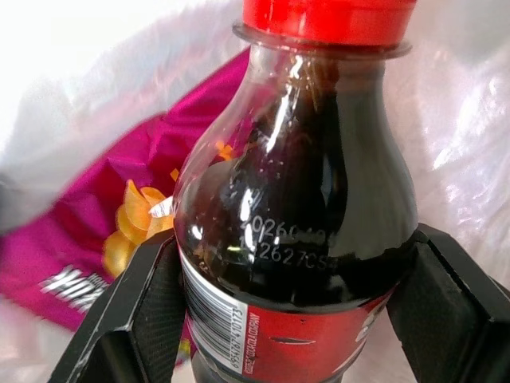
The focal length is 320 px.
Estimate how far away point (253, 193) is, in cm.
6.3
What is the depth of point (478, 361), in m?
0.060
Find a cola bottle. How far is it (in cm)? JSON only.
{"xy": [301, 131], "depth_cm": 6.1}
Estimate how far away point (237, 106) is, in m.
0.069
